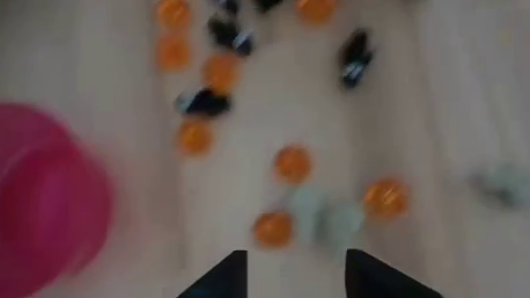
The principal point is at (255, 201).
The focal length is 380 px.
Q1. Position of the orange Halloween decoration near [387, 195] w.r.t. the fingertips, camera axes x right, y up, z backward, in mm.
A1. (65, 22, -113)

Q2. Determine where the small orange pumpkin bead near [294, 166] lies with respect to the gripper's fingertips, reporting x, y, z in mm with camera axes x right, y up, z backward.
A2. (12, 40, -129)

